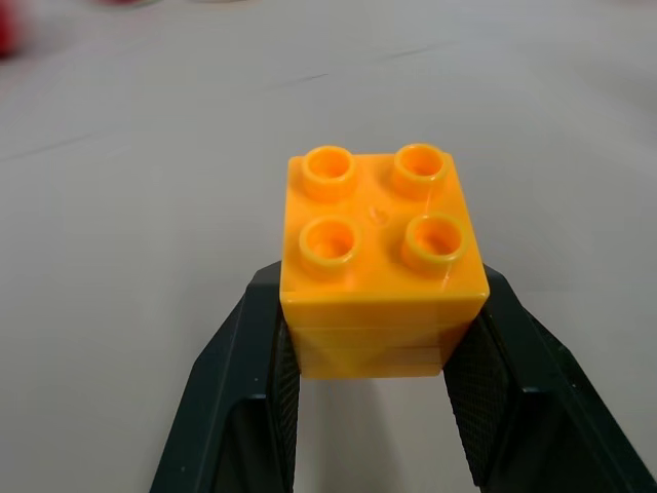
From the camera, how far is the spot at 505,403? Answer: The spot at 505,403 appears at a camera distance of 5.9 centimetres.
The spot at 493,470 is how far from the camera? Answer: In camera coordinates, the spot at 493,470 has a depth of 6.5 centimetres.
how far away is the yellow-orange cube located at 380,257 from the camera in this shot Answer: The yellow-orange cube located at 380,257 lies at roughly 6.8 centimetres from the camera.
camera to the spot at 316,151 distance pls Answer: The spot at 316,151 lies at roughly 7.6 centimetres from the camera.
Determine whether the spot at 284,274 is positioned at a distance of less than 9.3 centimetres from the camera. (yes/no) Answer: yes
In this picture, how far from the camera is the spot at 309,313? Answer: The spot at 309,313 sits 6.7 centimetres from the camera.
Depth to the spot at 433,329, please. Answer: The picture puts the spot at 433,329 at a depth of 7.1 centimetres.
